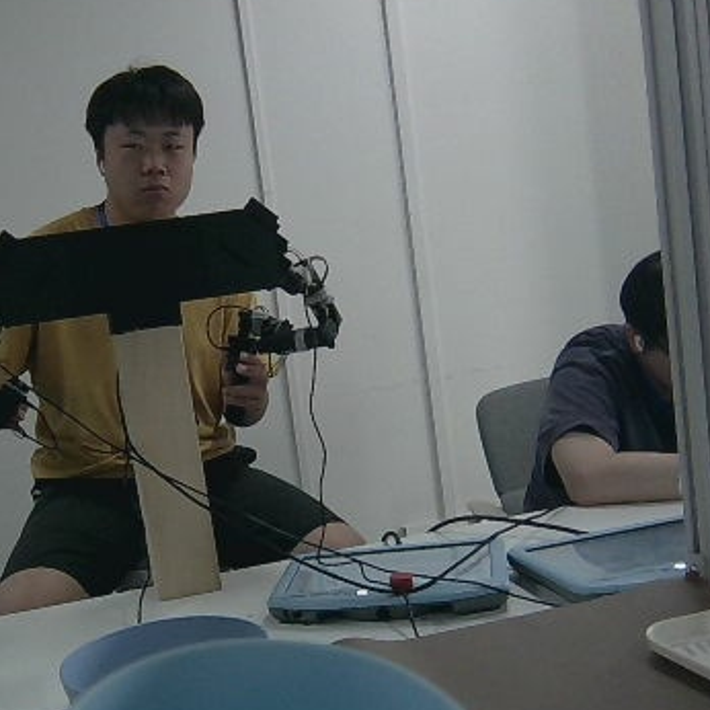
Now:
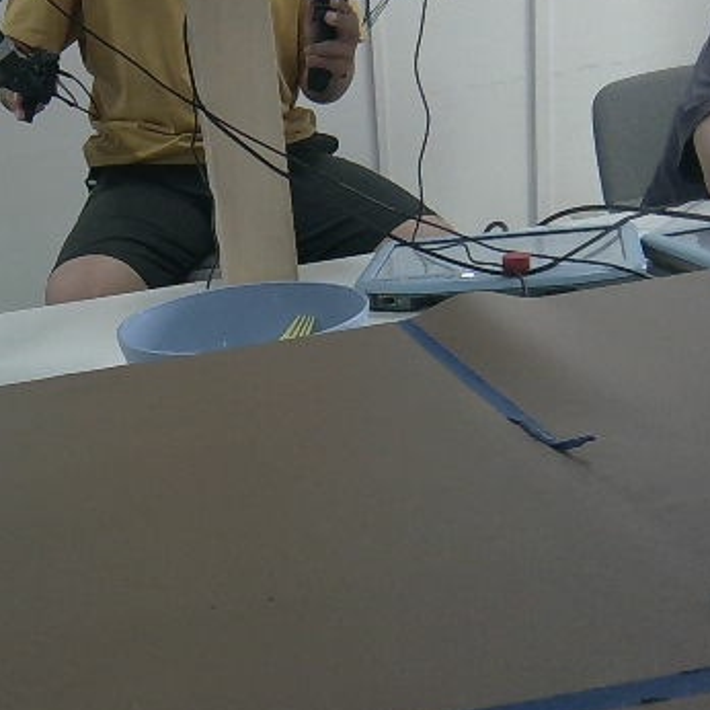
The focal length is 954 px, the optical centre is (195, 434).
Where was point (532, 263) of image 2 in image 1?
[414, 582]
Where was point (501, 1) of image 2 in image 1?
[393, 318]
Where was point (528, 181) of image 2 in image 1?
[431, 468]
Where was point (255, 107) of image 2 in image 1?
[178, 451]
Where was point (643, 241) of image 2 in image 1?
[509, 555]
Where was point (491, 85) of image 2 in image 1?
[391, 387]
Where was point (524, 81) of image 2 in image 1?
[419, 383]
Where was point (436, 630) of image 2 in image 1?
out of view
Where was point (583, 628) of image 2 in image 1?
out of view
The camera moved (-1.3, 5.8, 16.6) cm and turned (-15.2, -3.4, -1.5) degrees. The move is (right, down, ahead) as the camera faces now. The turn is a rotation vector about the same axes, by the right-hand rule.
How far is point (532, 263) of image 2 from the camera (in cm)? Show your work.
Same point in image 1: (414, 582)
Lens distortion: small
Corrected for the turn = (414, 582) rotated by (15.2, 3.4, 1.5) degrees = (472, 334)
Shift in y = 334 − 263 = 71 px
Pixels from centre = 334 − 434 = -100 px
Depth = (focal length × move down − pixels from centre × move ahead) / shift = (954 × 5.8 − (-100) × 16.6) / 71 = (5533.2 − (-1660)) / 71 = 7193.2 / 71 = 101.3 cm
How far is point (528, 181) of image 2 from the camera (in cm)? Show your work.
Same point in image 1: (431, 468)
Lens distortion: small
Corrected for the turn = (431, 468) rotated by (15.2, 3.4, 1.5) degrees = (502, 217)
Shift in y = 217 − 181 = 36 px
Pixels from centre = 217 − 434 = -217 px
Depth = (focal length × move down − pixels from centre × move ahead) / shift = (954 × 5.8 − (-217) × 16.6) / 36 = (5533.2 − (-3602.2)) / 36 = 9135.4 / 36 = 253.8 cm
